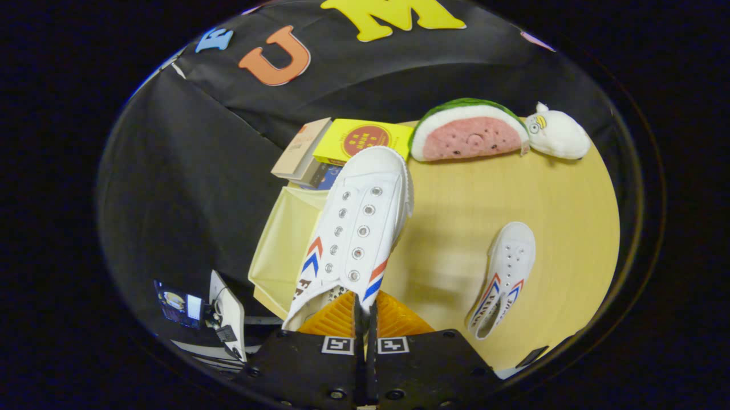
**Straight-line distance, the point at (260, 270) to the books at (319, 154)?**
39.2 centimeters

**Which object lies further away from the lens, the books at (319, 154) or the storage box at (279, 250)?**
The books is deeper.

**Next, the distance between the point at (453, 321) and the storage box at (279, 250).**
My estimate is 43.3 centimeters.

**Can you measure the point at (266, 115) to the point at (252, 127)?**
About 15.6 centimeters.

